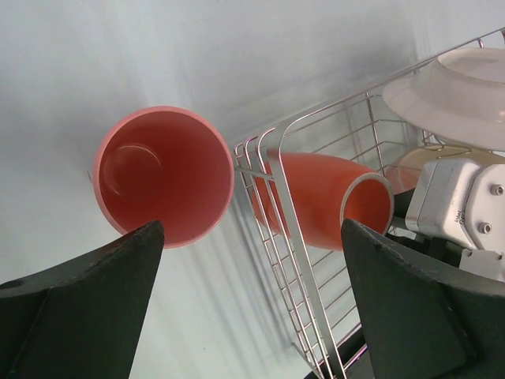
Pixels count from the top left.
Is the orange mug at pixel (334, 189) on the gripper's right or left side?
right
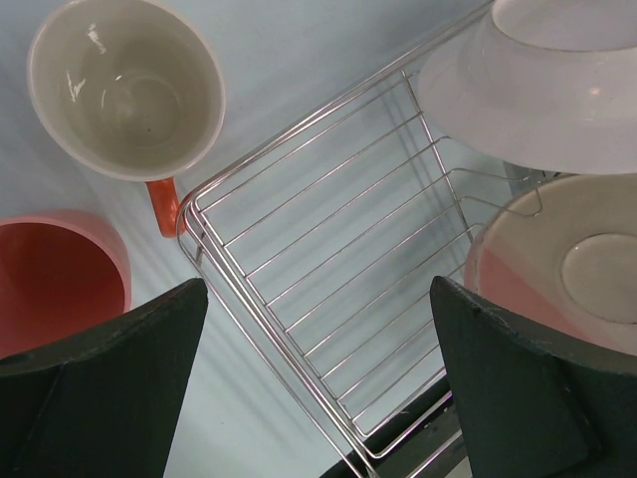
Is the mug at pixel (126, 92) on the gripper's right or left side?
left
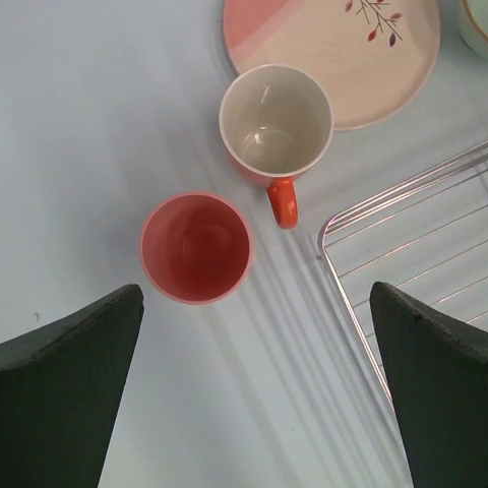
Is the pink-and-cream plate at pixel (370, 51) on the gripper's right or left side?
right
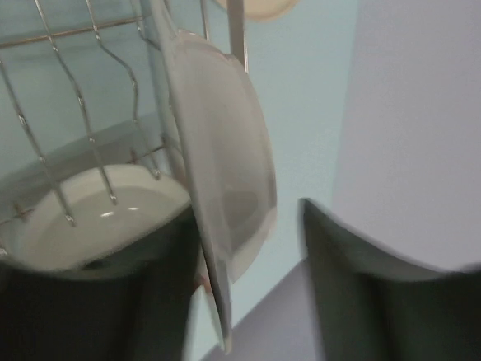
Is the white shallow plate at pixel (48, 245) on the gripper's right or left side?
left
